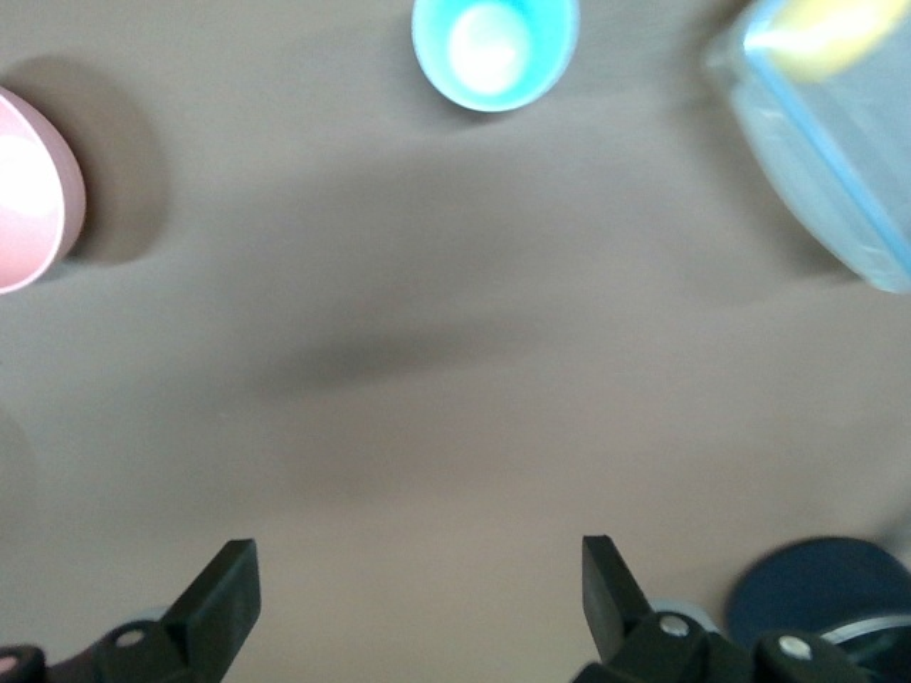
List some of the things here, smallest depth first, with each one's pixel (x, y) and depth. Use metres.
yellow object: [809, 40]; 0.282 m
clear plastic container: [819, 91]; 0.289 m
turquoise cup: [483, 56]; 0.338 m
pink cup: [41, 184]; 0.368 m
dark blue round object: [816, 585]; 0.423 m

